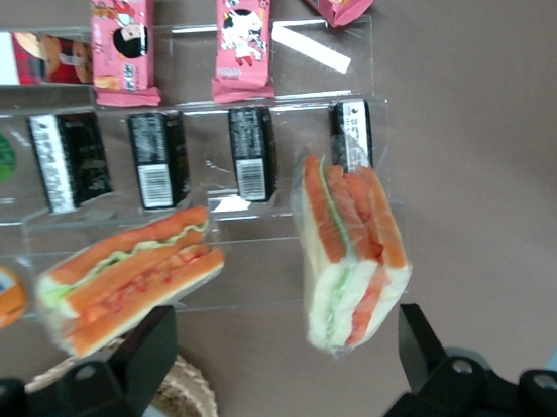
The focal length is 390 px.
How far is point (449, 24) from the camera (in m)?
0.422
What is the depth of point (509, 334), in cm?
48.7
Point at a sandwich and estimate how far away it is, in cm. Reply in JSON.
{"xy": [99, 293], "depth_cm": 19.8}
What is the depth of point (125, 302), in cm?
20.7
